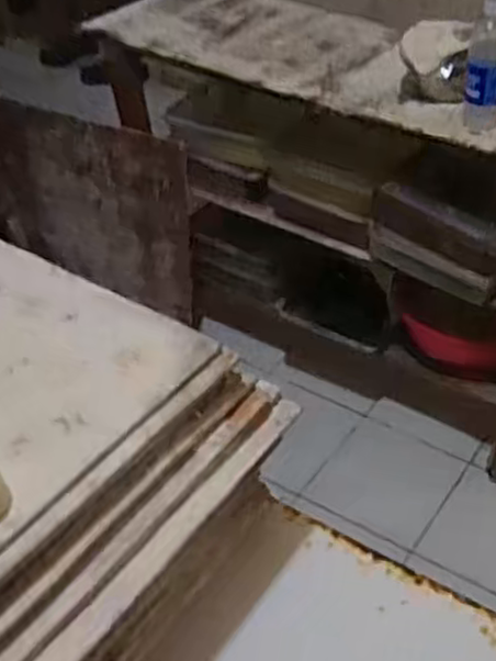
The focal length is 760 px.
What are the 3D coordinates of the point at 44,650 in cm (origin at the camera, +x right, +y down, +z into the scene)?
(-12.9, 20.7, 49.7)

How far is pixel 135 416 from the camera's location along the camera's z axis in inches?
22.42

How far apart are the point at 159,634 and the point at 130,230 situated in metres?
1.408

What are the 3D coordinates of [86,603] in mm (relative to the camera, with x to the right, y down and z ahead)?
(-107, 185, 519)

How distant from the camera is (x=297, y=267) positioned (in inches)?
72.67

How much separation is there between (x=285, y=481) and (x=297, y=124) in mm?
773

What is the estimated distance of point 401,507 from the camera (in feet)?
5.424

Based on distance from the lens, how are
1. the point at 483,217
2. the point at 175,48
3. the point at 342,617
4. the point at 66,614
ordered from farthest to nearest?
the point at 175,48 → the point at 483,217 → the point at 342,617 → the point at 66,614

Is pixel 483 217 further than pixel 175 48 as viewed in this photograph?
No

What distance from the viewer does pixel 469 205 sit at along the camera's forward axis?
152.3 centimetres

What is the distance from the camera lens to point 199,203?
186.1cm

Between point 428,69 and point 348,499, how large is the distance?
89.3 centimetres

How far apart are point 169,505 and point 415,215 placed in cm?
103.1

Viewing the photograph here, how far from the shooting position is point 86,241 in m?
2.000

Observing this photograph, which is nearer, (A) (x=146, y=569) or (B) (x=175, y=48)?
(A) (x=146, y=569)

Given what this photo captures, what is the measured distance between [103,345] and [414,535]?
3.864ft

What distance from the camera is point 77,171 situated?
1945 mm

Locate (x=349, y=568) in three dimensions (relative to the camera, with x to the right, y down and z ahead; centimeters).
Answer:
(9.4, 22.3, 68.8)

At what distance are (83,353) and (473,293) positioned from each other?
98.6 centimetres

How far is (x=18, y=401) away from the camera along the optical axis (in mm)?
584

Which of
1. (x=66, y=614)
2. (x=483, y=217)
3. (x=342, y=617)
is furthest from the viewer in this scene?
(x=483, y=217)

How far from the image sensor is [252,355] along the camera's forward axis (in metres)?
2.037

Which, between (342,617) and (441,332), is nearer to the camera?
(342,617)
